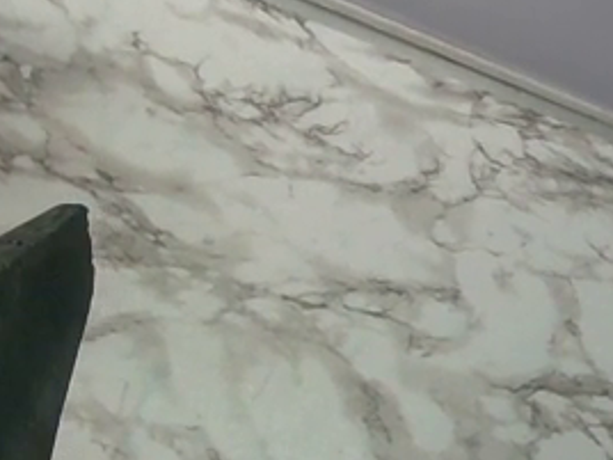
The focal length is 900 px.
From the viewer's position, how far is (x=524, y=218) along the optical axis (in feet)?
2.220

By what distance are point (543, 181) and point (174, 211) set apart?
28.3 cm

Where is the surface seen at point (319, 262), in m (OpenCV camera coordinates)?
(0.009, 0.021, 0.624)

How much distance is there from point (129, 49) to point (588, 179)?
37.0 centimetres

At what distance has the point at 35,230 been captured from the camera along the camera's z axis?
134mm

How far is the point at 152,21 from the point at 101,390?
0.917 ft

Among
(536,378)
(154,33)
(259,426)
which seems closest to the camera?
(259,426)

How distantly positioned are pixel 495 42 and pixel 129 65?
0.976ft

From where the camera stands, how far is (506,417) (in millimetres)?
604

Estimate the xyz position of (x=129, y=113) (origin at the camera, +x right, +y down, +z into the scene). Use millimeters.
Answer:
(-124, -83, 645)

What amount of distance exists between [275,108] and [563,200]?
0.234 metres

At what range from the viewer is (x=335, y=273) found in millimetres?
623

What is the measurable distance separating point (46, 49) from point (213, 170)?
150 millimetres

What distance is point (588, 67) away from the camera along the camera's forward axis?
28.52 inches

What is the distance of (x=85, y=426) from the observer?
1.804 ft

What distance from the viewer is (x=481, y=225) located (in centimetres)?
66.5

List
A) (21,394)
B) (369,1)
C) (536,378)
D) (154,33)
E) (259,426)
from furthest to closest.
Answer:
(369,1)
(154,33)
(536,378)
(259,426)
(21,394)

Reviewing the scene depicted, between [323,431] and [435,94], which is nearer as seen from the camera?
[323,431]

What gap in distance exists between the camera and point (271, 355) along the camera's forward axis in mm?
590

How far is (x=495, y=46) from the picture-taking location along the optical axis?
0.737m

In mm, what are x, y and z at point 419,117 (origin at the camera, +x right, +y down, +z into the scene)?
(89, -88, 698)

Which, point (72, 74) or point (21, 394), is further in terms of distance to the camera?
point (72, 74)

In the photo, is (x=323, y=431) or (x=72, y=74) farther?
(x=72, y=74)
